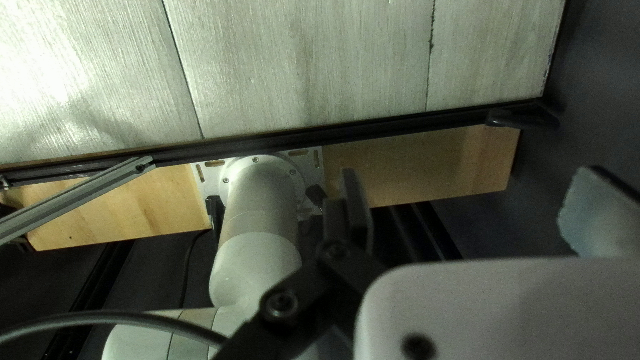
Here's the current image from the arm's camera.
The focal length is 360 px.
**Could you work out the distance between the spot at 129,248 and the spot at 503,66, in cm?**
95.6 cm.

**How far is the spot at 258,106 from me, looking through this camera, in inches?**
18.5 in.

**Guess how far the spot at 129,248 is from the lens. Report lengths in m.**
0.964 m.

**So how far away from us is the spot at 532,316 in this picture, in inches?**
2.8 in.

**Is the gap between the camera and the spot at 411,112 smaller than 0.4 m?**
No.

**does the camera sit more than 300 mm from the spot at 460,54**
Yes.

